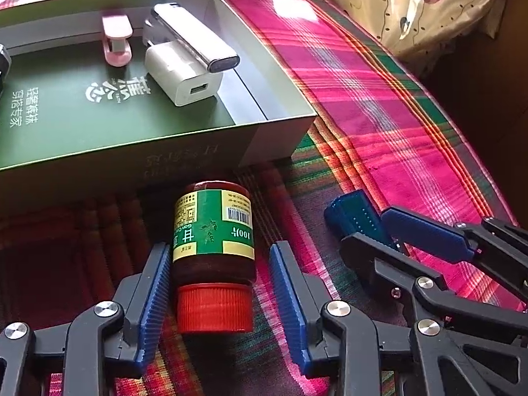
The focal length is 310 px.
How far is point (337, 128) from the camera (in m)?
0.207
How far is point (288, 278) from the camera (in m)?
0.095
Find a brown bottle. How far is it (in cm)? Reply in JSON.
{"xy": [212, 245], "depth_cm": 10.5}
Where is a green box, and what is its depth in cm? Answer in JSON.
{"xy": [68, 175], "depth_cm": 11.1}
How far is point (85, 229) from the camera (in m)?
0.127
